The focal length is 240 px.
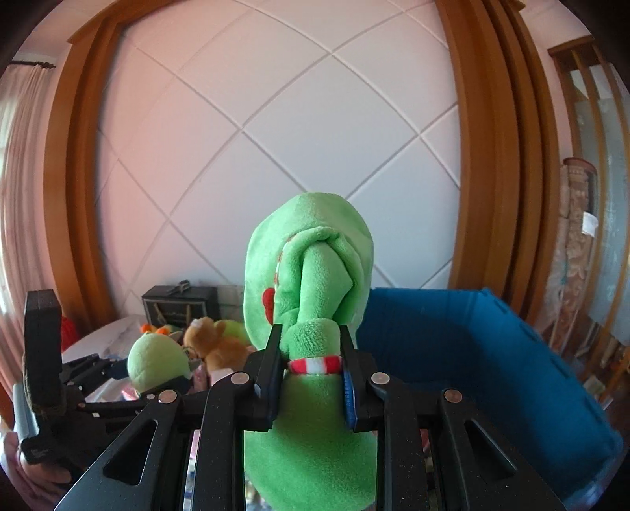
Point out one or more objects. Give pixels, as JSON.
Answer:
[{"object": "bright green plush", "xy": [311, 275]}]

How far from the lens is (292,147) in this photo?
69.3 cm

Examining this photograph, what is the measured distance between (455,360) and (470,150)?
0.61 meters

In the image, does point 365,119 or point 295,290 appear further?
point 365,119

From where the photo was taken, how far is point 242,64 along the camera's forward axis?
59.9 cm

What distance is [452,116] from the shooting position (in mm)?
617

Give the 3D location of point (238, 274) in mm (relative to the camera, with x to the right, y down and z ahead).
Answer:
(-250, 24, 825)

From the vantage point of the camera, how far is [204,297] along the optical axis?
2.439ft

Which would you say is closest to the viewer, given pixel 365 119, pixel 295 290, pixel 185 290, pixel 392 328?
pixel 295 290

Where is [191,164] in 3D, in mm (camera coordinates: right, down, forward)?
(-407, -356, 714)

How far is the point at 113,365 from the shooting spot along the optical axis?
0.15 meters

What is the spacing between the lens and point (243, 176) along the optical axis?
72.6 cm

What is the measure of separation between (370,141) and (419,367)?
68.5 centimetres

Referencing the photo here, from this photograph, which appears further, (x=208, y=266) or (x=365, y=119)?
(x=208, y=266)

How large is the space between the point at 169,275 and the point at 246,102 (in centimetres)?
69.2

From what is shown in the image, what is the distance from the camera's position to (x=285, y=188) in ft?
2.40

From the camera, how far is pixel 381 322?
56.0cm

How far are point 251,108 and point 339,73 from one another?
315 mm
